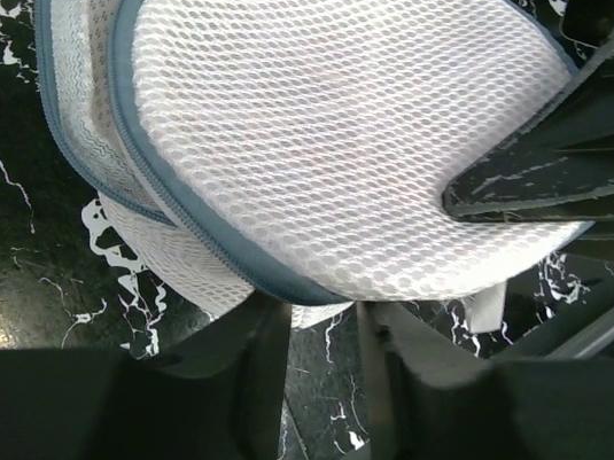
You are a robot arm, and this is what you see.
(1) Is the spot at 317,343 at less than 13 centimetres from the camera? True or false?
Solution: False
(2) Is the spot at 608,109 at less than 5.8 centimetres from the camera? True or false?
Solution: False
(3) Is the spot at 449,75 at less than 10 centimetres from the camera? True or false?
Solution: False
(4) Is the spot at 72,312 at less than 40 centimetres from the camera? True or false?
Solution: True
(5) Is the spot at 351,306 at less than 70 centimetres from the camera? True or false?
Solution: True
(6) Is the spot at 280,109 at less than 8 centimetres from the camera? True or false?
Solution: False
